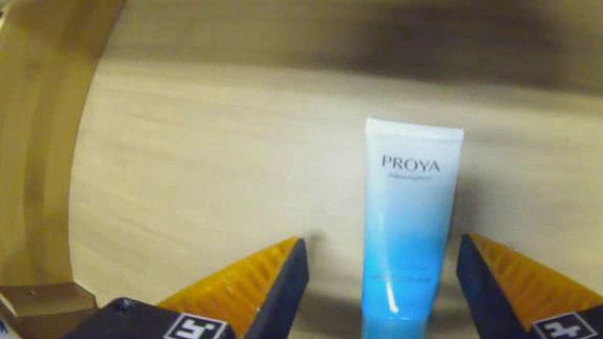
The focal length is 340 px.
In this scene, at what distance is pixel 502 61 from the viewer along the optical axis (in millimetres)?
144

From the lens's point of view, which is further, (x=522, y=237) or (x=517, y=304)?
(x=522, y=237)

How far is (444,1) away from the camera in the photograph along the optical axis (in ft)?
0.513

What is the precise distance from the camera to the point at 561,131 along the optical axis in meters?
0.132

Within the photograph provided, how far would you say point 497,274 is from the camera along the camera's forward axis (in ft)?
0.339

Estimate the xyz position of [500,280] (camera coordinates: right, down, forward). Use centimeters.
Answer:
(6.6, 4.9, 9.9)

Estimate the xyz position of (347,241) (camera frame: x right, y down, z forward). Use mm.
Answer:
(20, 40, 157)

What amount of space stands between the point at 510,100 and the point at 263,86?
0.131m

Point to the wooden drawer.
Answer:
(21, 148)

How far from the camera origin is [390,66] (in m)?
0.161

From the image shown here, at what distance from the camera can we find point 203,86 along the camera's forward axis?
7.44 inches

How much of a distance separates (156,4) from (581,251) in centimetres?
32.9

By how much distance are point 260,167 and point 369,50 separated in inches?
3.55

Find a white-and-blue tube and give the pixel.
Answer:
(407, 232)

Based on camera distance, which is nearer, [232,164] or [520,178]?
[520,178]

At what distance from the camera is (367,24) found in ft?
0.549

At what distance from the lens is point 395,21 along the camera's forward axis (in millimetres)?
163

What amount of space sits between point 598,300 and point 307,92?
0.167 m

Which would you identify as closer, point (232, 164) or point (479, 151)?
point (479, 151)
